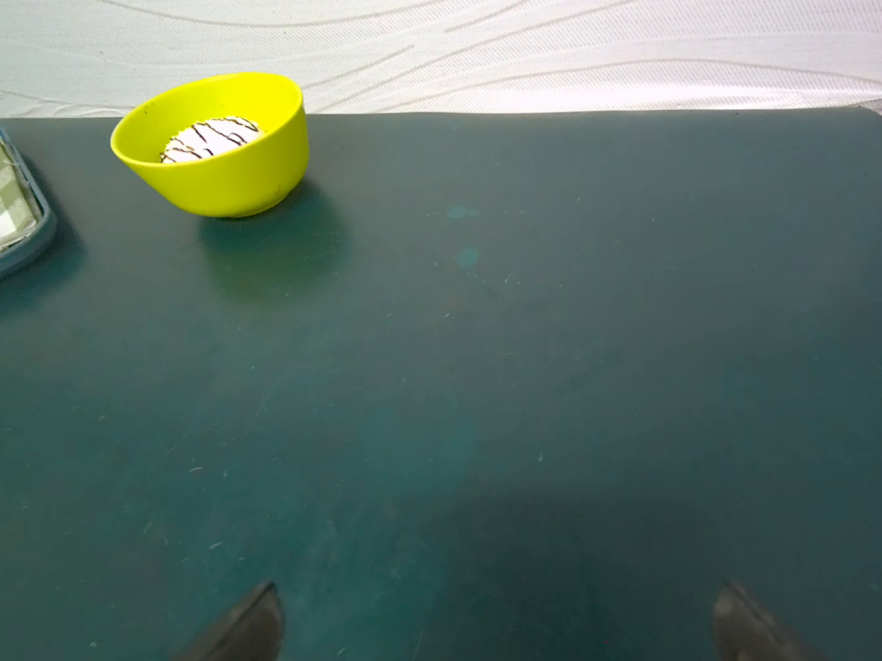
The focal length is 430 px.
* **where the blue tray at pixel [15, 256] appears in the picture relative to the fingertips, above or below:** above
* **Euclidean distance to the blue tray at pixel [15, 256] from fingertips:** 36.7cm
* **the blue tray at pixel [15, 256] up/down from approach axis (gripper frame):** up by 2.2cm
